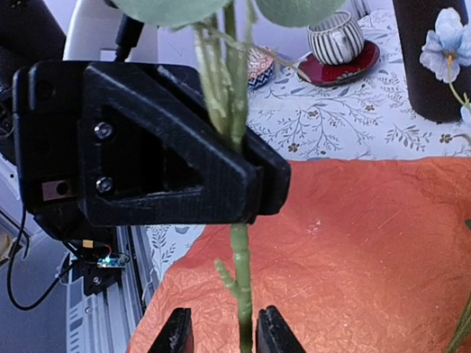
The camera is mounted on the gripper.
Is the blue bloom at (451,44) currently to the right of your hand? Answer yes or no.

yes

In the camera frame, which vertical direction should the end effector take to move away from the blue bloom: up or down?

down

